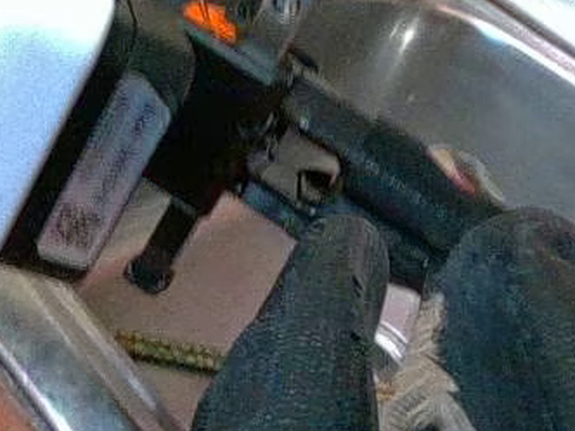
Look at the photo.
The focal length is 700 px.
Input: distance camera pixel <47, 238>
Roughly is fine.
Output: 0.11 m
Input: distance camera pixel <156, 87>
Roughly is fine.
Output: 0.11 m
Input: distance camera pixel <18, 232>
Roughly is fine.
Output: 0.11 m
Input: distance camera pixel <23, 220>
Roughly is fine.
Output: 0.11 m
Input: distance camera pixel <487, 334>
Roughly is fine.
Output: 0.08 m
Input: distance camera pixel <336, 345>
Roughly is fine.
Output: 0.07 m
